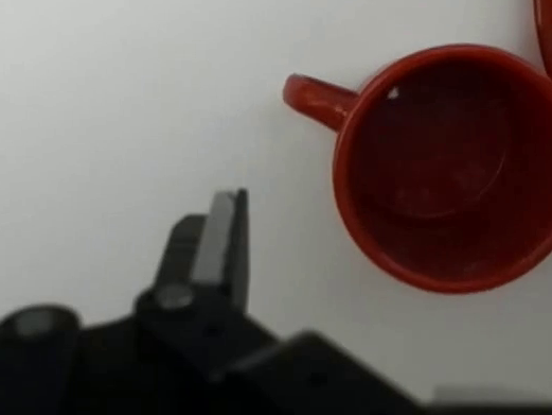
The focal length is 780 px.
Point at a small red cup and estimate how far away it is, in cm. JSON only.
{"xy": [459, 152], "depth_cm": 36.0}
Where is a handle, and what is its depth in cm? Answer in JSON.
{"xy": [322, 101], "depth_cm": 30.1}
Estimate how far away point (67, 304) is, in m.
0.378
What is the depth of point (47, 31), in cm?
36.0
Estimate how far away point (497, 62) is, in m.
0.281
